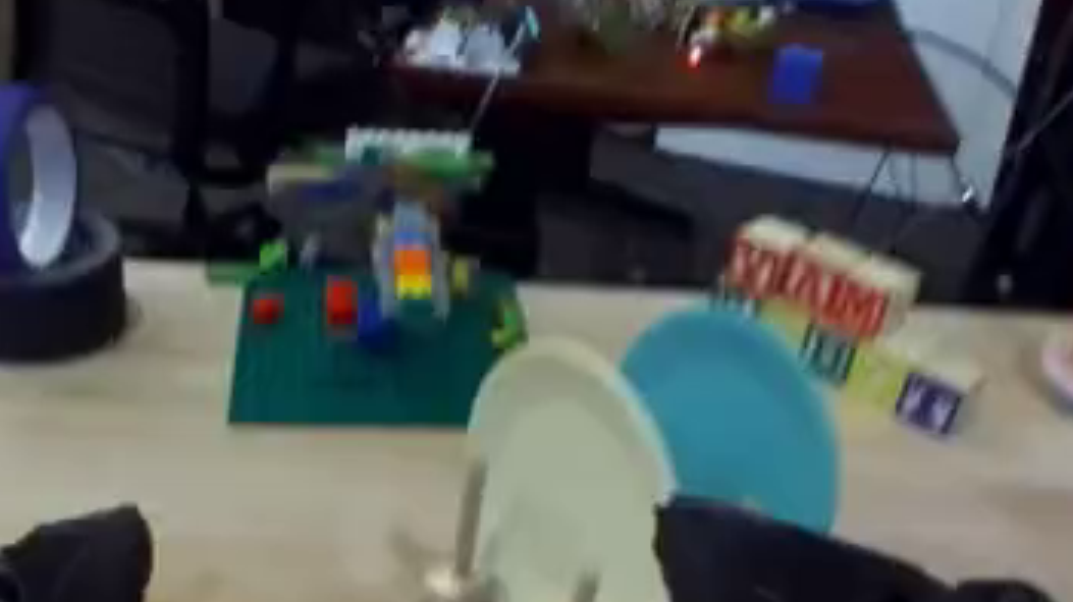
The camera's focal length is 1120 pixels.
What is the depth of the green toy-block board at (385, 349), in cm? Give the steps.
Actual size ≈ 13.9 cm
Opposite edges: (236, 349), (496, 349)
Size in pixels = 496 - 236 = 260 px
Depth = focal length · actual size / size in pixels = 1120 · 13.9 / 260 = 59.9 cm
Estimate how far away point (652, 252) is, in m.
2.688
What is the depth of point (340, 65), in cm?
205.7
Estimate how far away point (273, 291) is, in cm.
64.5
